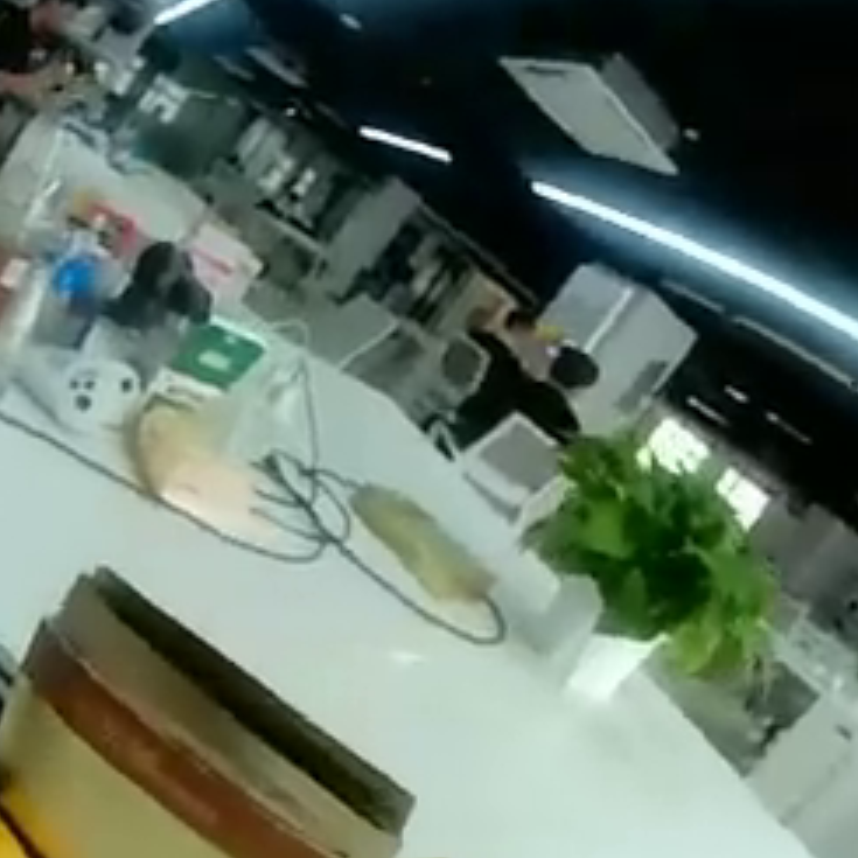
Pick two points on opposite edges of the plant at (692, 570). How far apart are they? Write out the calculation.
Actual span ≈ 27.9 cm
Opposite edges: (563, 505), (769, 609)
Span in the image = √((769 - 563)² + (609 - 505)²) = 231 px
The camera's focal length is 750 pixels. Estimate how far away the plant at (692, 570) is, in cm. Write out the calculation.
Depth = focal length × actual span / span in the image = 750 × 27.9 / 231 = 90.6 cm
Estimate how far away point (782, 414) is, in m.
5.60
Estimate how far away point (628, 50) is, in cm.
328.1
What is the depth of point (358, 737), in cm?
53.9
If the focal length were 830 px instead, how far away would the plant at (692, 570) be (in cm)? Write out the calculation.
Depth = focal length × actual span / span in the image = 830 × 27.9 / 231 = 100.2 cm
